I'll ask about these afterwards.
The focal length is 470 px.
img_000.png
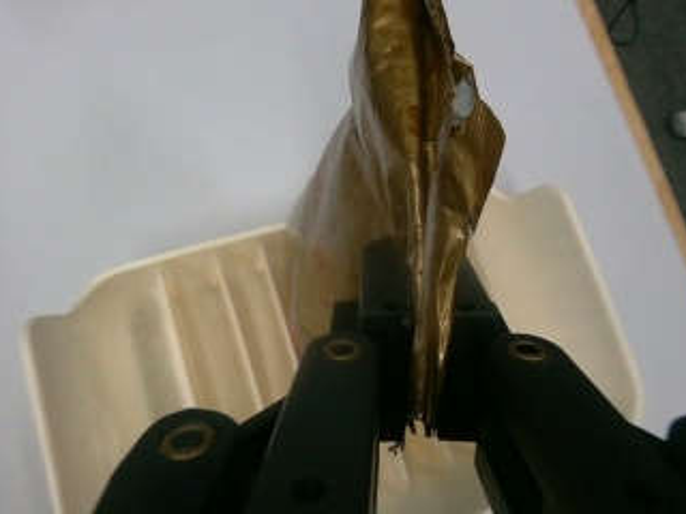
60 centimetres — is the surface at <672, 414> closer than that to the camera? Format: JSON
{"estimate": true}
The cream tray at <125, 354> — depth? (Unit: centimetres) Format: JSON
{"estimate_cm": 24.9}
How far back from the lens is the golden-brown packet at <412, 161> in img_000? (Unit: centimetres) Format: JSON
{"estimate_cm": 7.7}
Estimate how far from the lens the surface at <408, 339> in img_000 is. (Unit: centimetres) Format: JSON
{"estimate_cm": 7.8}
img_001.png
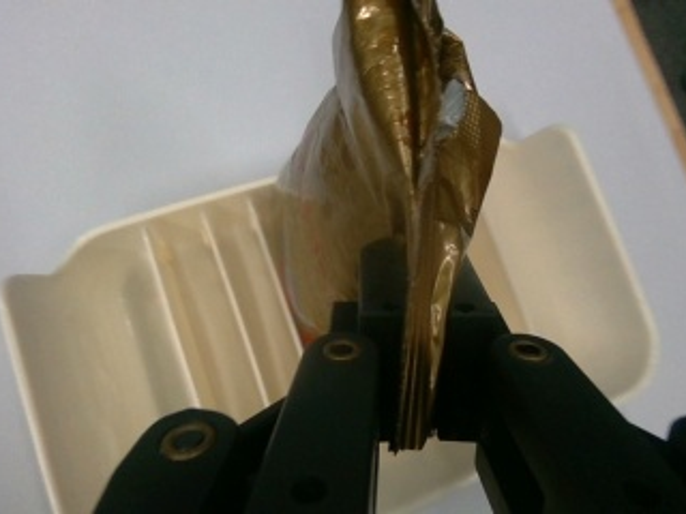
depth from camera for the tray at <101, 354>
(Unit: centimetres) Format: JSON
{"estimate_cm": 22.9}
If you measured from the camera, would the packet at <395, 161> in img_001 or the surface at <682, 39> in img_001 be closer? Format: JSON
{"estimate": "packet at <395, 161> in img_001"}
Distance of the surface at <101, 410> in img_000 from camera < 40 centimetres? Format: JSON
{"estimate": true}
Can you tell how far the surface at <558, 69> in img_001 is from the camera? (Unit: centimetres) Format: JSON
{"estimate_cm": 32.2}
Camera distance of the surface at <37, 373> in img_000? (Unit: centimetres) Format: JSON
{"estimate_cm": 16.3}
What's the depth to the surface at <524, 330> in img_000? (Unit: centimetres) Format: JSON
{"estimate_cm": 25.5}
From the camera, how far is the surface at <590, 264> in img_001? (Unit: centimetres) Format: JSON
{"estimate_cm": 21.3}
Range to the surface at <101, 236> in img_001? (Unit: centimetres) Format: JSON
{"estimate_cm": 20.1}
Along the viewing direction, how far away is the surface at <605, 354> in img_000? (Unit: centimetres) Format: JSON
{"estimate_cm": 21.8}
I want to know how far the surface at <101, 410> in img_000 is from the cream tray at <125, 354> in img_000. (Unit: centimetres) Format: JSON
{"estimate_cm": 4.5}
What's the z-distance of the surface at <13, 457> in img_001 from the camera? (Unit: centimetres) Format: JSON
{"estimate_cm": 22.8}
